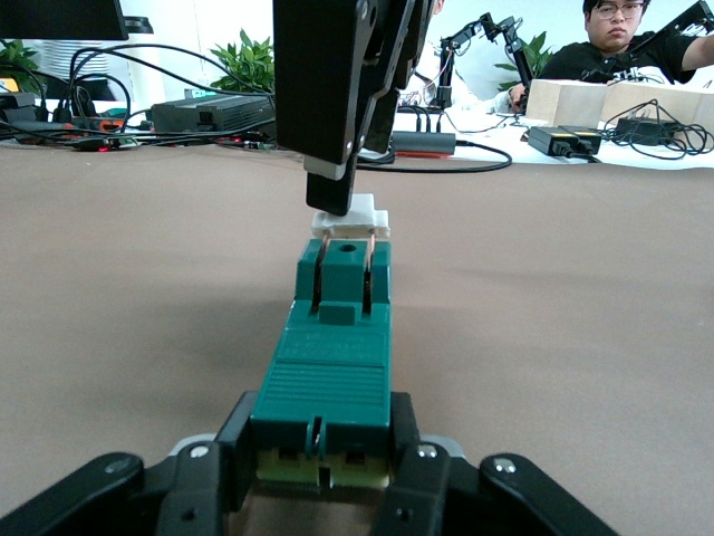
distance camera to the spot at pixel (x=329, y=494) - 14.0 centimeters.
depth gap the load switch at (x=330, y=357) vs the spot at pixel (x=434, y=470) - 4.7 centimeters.
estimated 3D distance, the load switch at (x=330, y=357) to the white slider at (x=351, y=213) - 8.7 centimeters.
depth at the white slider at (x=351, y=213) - 21.7 centimeters.
